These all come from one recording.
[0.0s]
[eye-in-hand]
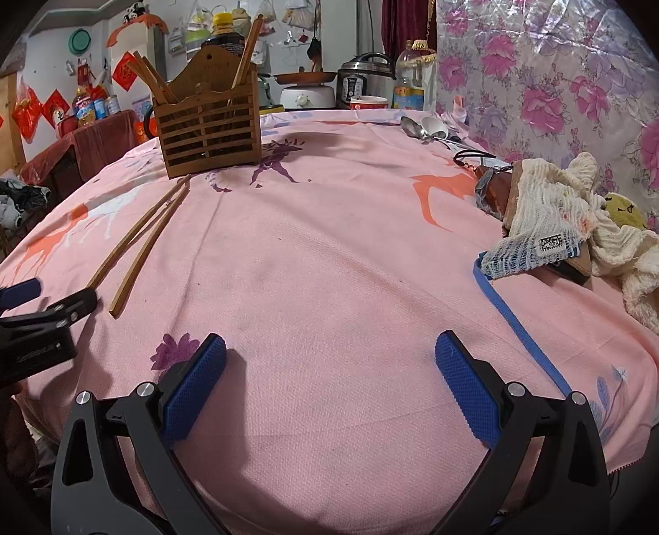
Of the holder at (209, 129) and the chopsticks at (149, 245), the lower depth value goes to the chopsticks.
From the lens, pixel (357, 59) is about 80 centimeters away.
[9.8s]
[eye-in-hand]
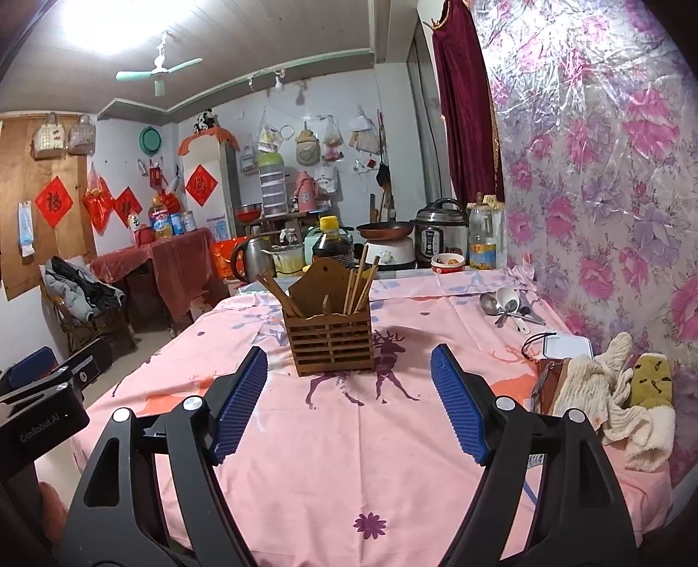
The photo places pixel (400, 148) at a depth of 224 centimeters.
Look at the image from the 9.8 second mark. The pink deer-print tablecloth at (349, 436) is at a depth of 32 centimeters.
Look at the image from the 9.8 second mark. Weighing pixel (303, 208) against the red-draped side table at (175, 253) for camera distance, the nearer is the red-draped side table at (175, 253).
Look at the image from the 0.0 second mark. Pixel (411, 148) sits 36 centimeters from the camera.
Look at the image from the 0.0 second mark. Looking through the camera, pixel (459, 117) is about 55 centimeters away.
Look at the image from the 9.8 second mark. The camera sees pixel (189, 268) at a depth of 188 centimeters.
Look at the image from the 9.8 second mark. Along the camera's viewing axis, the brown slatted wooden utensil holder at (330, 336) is 45 centimeters out.
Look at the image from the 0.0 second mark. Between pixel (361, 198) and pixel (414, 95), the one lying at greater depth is pixel (414, 95).
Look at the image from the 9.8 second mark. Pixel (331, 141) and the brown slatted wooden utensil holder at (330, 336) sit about 249 centimeters from each other.
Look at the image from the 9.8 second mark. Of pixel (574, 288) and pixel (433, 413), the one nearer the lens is pixel (433, 413).
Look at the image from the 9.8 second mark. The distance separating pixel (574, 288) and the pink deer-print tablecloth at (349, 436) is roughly 57 centimeters.
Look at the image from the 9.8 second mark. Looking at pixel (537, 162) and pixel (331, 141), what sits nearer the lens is pixel (537, 162).
